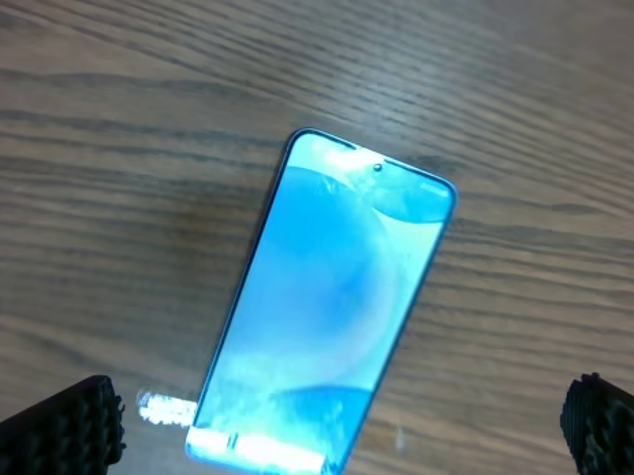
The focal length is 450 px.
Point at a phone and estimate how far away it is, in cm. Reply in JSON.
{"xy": [358, 209], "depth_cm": 18.5}
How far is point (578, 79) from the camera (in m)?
0.193
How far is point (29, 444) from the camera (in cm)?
6.7
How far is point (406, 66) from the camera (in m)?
0.184
